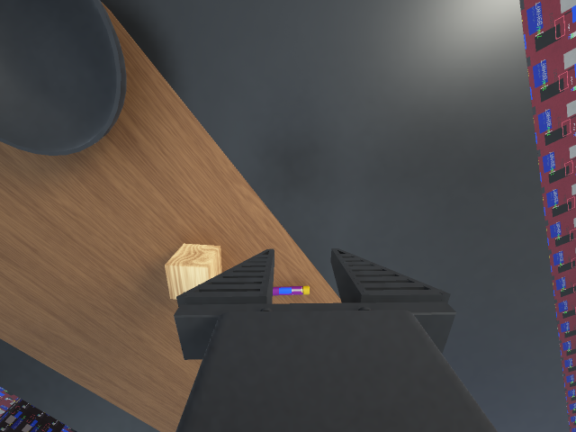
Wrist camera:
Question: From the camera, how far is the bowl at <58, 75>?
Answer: 181 millimeters

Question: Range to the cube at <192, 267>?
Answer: 210 millimeters

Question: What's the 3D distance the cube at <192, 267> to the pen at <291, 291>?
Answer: 117 millimeters

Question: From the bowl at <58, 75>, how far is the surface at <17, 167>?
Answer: 109 millimeters

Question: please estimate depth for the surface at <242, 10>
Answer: 169 millimeters

